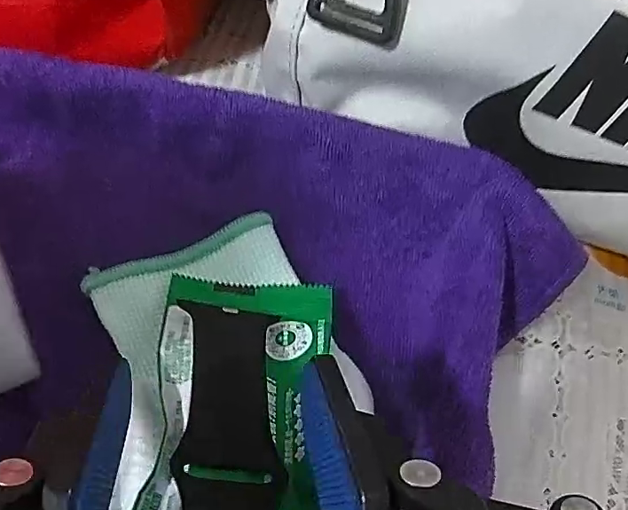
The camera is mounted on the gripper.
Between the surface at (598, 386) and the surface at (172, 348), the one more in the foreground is the surface at (172, 348).
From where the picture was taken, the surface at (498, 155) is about 7 inches away.
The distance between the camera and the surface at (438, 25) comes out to 6 inches.
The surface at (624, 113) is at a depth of 6 inches.
